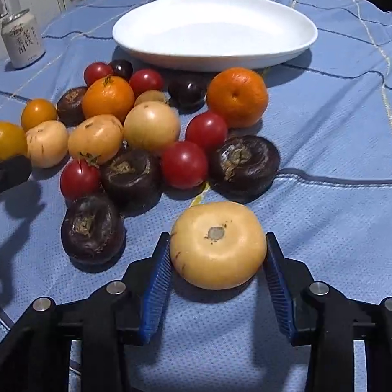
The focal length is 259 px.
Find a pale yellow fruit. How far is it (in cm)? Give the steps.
Pixel: (218, 245)
Edge pixels: (170, 250), (265, 241)
Apparent span = √((265 − 170)² + (250 − 241)²) = 95 px
Actual span ≈ 4.1 cm
Distance = focal length × actual span / apparent span = 259 × 4.1 / 95 = 11.2 cm
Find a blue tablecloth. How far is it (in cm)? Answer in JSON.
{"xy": [364, 140], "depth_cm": 20.0}
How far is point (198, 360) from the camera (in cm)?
10.2
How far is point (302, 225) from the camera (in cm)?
15.2
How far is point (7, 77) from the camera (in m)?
0.291
